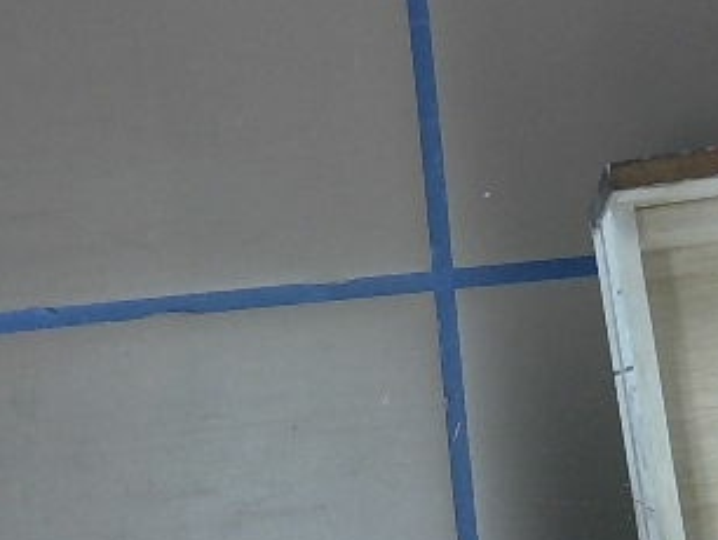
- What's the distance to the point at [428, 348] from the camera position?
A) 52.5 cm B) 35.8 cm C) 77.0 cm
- A
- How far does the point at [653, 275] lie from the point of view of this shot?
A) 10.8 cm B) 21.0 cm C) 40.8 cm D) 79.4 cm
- C
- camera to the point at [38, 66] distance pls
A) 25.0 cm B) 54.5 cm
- B
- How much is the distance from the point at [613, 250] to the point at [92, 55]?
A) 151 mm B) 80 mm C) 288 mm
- C
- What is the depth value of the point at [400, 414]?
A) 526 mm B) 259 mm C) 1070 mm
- A
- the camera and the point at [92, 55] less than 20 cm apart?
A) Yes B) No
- B
